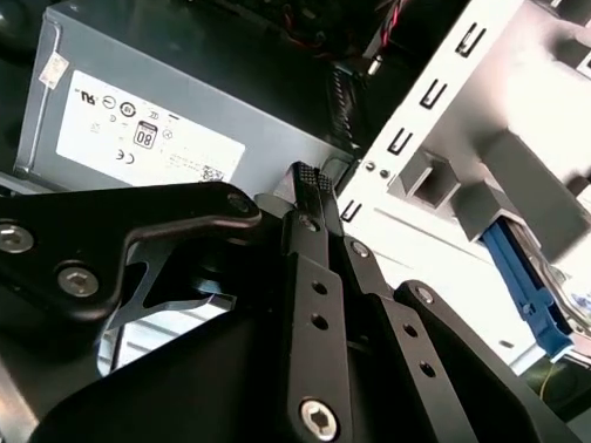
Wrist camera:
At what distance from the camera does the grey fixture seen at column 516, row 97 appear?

About 34.8 cm

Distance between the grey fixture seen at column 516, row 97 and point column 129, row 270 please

About 33.9 cm

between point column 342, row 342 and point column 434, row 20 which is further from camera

Point column 434, row 20

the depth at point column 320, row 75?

About 29.1 cm

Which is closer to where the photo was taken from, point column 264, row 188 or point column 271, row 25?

Point column 264, row 188

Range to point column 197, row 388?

About 6.9 cm

